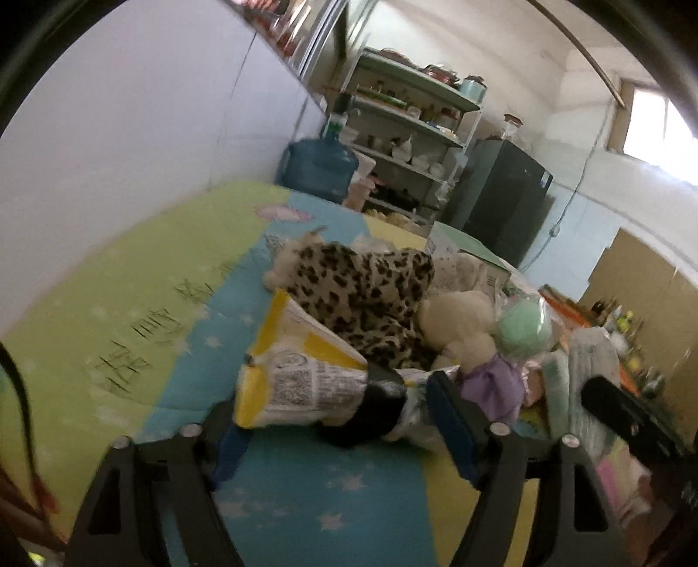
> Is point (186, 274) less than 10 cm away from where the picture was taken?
Nope.
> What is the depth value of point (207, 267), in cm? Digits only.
18.2
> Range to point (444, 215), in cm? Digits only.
208.9
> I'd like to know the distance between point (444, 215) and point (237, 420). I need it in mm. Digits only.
2331
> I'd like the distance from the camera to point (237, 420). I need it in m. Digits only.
0.079
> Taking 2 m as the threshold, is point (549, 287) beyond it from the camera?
Nope.
